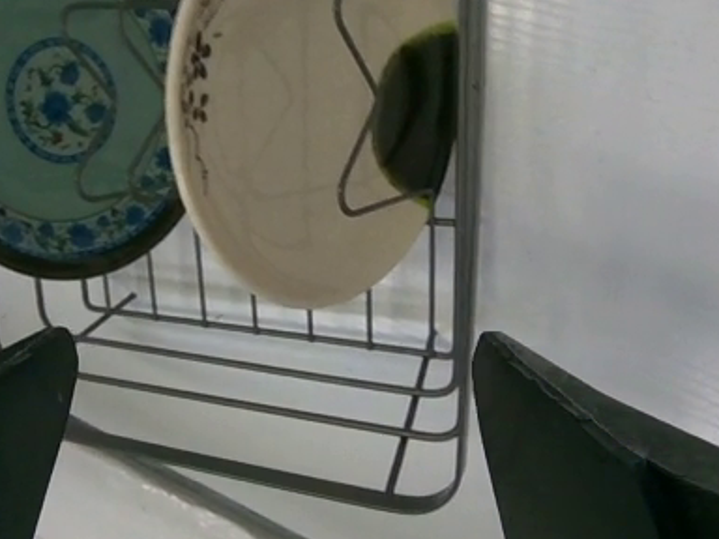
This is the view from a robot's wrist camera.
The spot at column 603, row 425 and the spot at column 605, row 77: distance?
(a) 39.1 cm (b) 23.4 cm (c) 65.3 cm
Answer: (b) 23.4 cm
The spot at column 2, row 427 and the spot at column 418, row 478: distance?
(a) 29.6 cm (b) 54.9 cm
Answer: (a) 29.6 cm
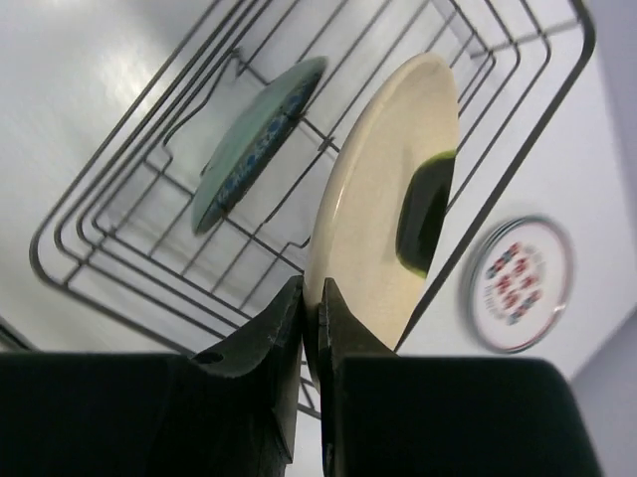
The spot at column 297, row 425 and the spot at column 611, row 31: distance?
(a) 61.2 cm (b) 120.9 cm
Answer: (a) 61.2 cm
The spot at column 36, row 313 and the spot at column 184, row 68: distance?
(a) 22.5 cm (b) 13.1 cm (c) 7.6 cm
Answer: (a) 22.5 cm
